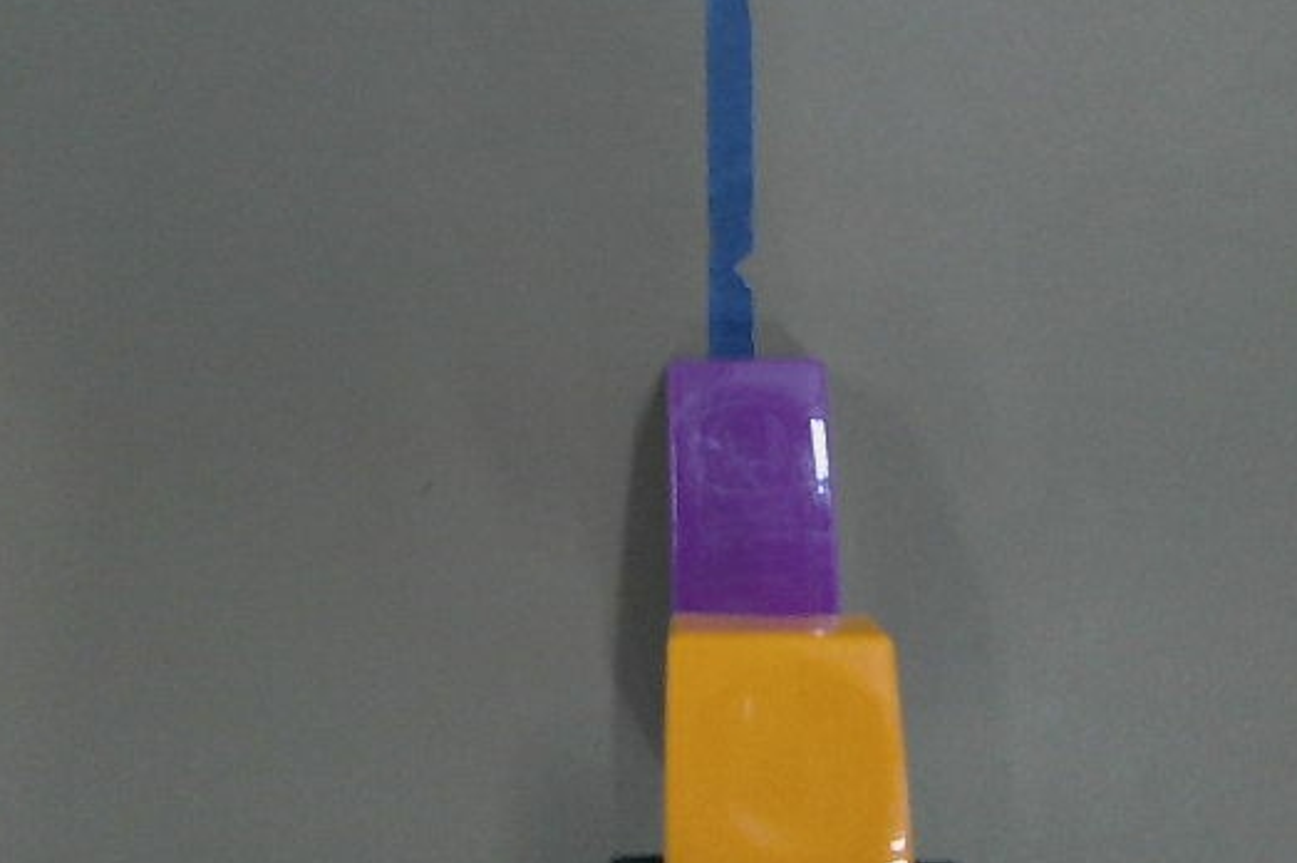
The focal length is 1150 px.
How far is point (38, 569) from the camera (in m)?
0.245
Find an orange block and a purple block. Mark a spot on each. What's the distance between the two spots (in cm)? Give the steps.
Orange block: at (789, 755), depth ≈ 15.0 cm
Purple block: at (752, 487), depth ≈ 21.3 cm
Gap in the image plane ≈ 2.5 cm
Depth gap = 21.3 - 15.0 = 6.3 cm
Total distance = √(gap in the image plane² + depth gap²) = √(2.5² + 6.3²) = 6.8 cm
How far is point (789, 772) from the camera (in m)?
0.149
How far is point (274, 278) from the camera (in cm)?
24.5
